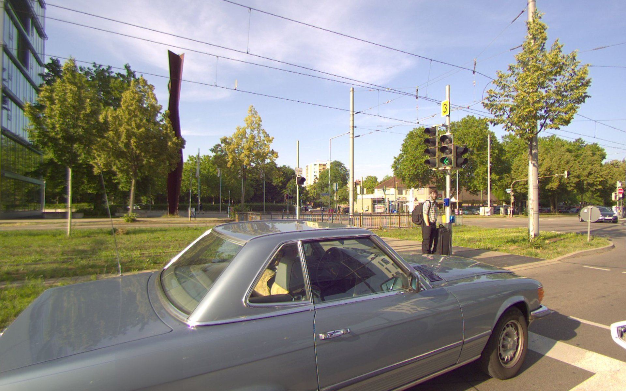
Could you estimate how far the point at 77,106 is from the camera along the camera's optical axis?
1206cm

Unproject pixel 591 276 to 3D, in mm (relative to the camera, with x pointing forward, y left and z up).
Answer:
(6387, -5492, -1511)

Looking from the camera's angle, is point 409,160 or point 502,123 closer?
point 502,123

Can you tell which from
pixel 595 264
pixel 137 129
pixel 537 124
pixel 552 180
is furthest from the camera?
pixel 552 180

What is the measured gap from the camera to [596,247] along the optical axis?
393 inches

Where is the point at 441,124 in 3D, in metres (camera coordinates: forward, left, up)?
(8.57, -3.37, 1.89)

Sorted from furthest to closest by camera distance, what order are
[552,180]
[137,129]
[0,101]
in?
[552,180] → [0,101] → [137,129]

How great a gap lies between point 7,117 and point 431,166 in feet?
126

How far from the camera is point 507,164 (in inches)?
2521

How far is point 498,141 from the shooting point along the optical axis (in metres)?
58.1

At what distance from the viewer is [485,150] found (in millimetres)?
52326

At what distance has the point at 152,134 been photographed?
25792 millimetres

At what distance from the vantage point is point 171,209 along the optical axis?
36.0 meters

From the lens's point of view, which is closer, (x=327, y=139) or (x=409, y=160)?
(x=327, y=139)

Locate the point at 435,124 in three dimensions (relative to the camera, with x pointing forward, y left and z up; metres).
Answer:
(8.50, -3.17, 1.87)

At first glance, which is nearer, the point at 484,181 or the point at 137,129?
the point at 137,129

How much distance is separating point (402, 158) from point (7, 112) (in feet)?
170

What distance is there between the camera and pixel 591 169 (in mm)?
61723

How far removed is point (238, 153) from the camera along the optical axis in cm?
2993

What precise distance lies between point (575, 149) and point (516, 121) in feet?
247

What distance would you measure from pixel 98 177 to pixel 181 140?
45.6ft

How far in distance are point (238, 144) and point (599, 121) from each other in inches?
1077

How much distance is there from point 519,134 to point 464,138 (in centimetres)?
4639
